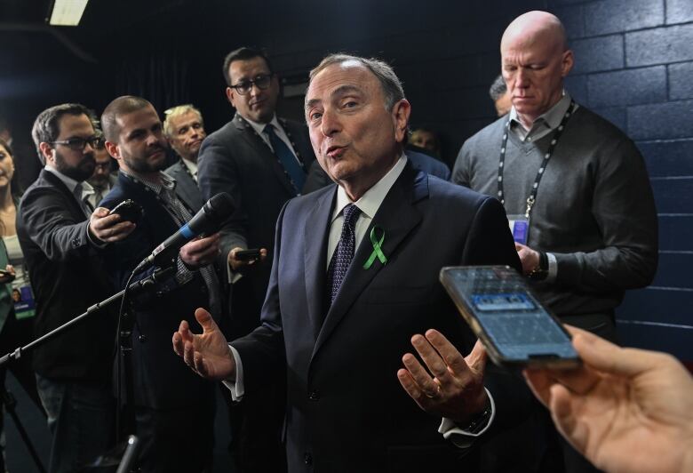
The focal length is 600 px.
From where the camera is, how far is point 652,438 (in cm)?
67

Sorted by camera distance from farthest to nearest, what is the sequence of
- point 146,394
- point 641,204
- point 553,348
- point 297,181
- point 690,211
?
point 690,211 → point 297,181 → point 146,394 → point 641,204 → point 553,348

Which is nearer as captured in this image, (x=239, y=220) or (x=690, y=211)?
(x=239, y=220)

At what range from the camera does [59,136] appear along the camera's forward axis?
2.52 meters

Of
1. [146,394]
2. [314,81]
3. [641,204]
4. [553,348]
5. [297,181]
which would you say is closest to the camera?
[553,348]

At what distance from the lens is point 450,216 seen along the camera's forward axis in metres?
1.27

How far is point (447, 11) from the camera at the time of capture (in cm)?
427

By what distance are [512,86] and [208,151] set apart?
4.15 ft

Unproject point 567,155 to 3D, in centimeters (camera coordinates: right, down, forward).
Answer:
(69, -25, 188)

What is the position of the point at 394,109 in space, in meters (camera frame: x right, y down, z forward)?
(0.12, -0.30, 1.44)

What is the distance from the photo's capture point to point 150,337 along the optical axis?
2160mm

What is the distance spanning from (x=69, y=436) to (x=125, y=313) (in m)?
1.08

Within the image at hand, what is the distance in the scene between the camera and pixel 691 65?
330 cm

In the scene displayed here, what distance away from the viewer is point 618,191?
178cm

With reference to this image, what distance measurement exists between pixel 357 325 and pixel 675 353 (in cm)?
296

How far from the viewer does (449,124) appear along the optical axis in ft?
14.2

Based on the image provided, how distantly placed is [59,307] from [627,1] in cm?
337

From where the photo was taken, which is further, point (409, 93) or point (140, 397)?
point (409, 93)

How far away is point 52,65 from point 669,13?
501 centimetres

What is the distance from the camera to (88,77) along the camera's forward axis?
568cm

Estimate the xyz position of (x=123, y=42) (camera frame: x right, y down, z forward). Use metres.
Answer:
(-2.06, -1.79, 5.57)

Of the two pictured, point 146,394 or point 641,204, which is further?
point 146,394

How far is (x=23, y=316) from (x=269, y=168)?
4.44 feet
